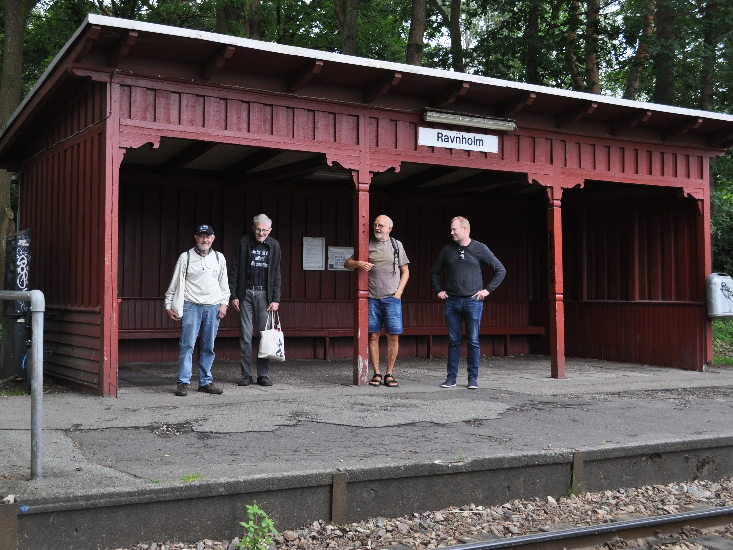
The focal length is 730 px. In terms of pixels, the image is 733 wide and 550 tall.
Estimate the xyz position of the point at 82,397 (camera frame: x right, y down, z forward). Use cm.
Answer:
(-280, 121, 721)

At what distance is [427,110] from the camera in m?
8.93

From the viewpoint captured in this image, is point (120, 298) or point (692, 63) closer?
point (120, 298)

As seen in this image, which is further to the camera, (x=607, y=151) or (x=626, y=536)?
(x=607, y=151)

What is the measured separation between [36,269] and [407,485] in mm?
7067

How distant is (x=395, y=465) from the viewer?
4479 mm

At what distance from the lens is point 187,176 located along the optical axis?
11039 mm

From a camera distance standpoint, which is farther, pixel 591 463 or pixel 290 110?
pixel 290 110

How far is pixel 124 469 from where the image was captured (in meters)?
4.28

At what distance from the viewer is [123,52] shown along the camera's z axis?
22.9 feet

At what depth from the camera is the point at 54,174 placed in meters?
9.21

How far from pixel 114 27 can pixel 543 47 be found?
14771mm

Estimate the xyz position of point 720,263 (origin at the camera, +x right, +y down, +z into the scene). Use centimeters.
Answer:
(963, -31, 1969)

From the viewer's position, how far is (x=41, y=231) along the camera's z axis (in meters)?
9.73

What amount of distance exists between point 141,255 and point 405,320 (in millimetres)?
4494

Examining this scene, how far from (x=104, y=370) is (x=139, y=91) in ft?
9.28

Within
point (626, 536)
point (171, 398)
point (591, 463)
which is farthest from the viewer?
point (171, 398)

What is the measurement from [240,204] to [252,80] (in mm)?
3628

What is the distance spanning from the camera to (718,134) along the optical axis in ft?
36.2

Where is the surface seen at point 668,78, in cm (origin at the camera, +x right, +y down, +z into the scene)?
(674, -437, 1618)

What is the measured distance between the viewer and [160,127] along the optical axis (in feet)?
24.7

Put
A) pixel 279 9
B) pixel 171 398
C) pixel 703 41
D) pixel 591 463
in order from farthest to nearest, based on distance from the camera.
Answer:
pixel 279 9 > pixel 703 41 > pixel 171 398 > pixel 591 463

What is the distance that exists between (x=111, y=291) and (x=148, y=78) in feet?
7.27
